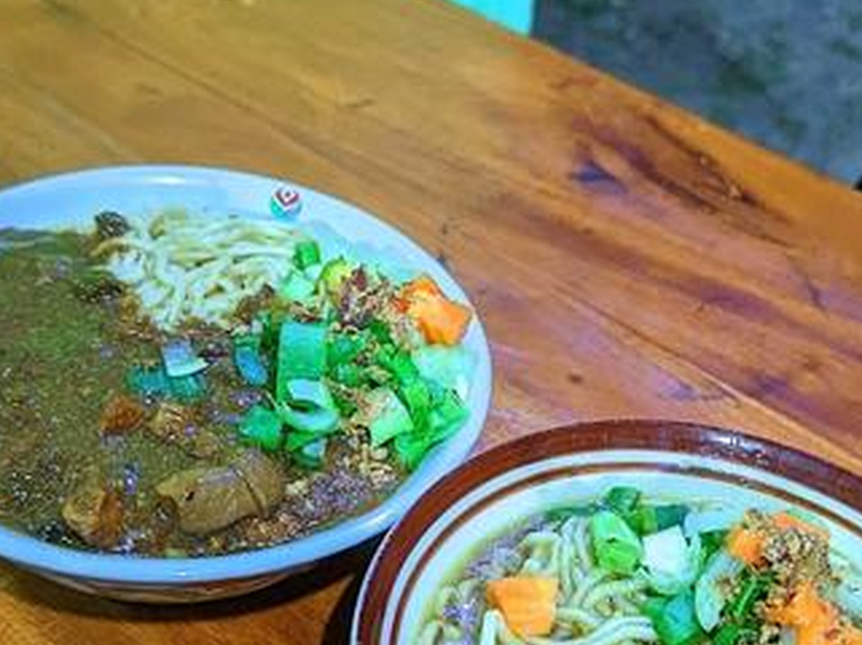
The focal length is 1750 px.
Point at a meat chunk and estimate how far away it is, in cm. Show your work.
Pixel: (224, 493)
Edge pixels: (175, 506), (283, 477)
Apparent size = √((283 − 175)² + (506 − 477)²) = 112 px
True size ≈ 3.9 cm
Depth = focal length × true size ÷ apparent size = 1750 × 3.9 ÷ 112 = 60.9 cm
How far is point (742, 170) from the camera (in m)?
0.92
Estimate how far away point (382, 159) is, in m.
0.89
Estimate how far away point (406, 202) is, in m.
0.86
